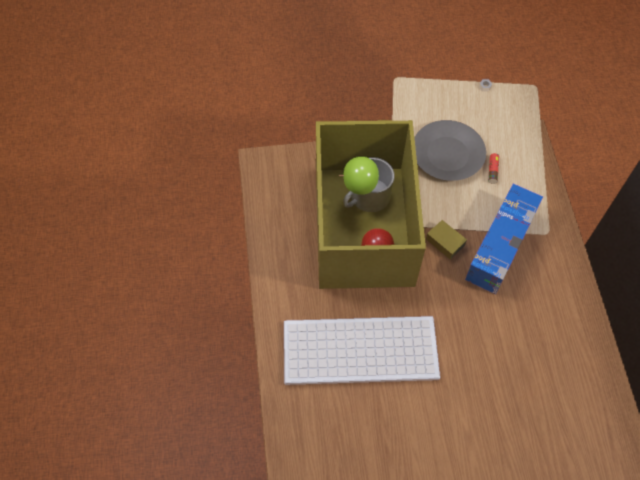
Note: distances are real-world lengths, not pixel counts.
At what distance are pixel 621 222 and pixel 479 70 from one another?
1.035 meters

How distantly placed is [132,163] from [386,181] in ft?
4.480

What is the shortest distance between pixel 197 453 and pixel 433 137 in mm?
1184

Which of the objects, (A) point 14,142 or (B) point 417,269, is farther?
(A) point 14,142

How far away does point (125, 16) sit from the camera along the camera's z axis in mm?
3127

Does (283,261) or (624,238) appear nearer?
(283,261)

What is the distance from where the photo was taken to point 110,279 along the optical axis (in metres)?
2.564

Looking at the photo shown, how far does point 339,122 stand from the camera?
159.7 cm

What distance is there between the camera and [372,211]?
168.6 centimetres

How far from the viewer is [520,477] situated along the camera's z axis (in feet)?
4.676

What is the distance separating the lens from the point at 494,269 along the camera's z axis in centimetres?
154.7

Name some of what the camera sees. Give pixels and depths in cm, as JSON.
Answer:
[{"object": "battery", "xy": [493, 168], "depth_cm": 172.4}, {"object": "box", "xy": [503, 238], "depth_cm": 158.1}]

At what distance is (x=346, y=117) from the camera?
2890 mm

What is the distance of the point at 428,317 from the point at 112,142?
167.9cm

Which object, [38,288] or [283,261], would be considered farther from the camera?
[38,288]

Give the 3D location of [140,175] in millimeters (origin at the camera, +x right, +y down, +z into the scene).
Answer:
(-639, -230, 2761)

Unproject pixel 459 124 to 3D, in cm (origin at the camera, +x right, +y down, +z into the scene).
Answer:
(32.1, -26.6, 178.4)

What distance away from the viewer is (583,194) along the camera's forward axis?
8.971ft
